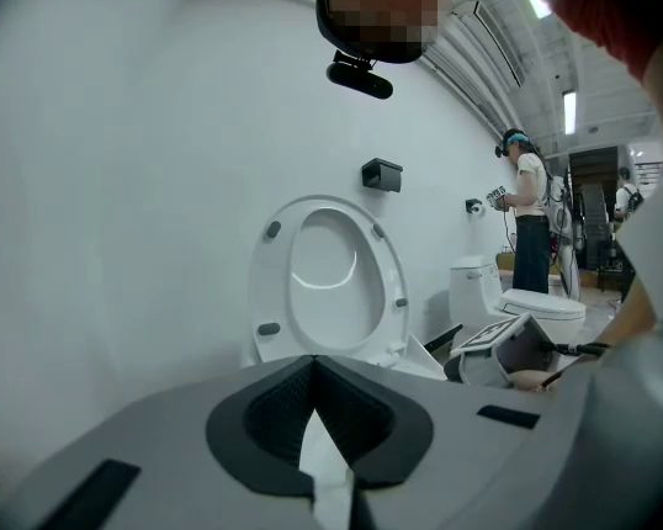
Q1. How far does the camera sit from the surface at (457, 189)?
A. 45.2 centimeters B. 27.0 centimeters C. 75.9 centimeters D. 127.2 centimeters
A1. D

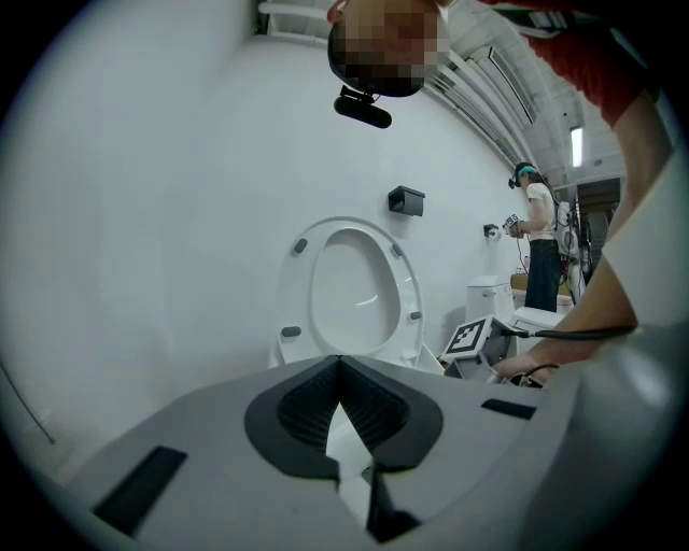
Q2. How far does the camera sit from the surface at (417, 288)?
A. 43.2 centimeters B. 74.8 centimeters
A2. A

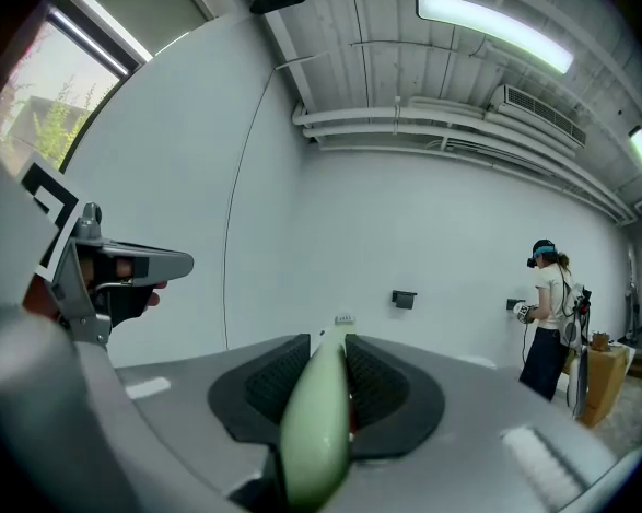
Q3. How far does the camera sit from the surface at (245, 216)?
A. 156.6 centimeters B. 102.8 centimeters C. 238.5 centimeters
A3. B

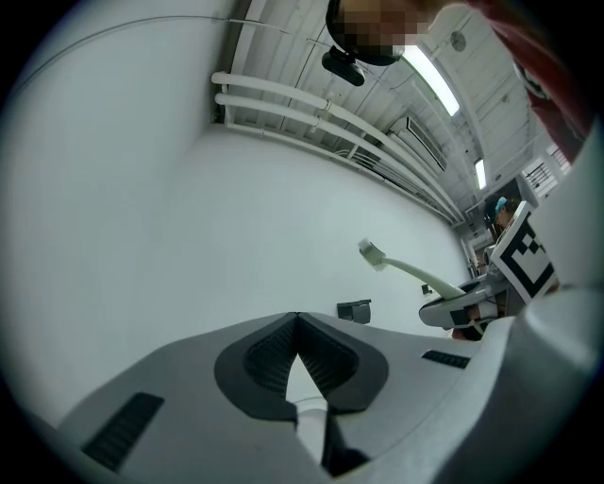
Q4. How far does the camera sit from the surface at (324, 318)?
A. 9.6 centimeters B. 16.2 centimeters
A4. A

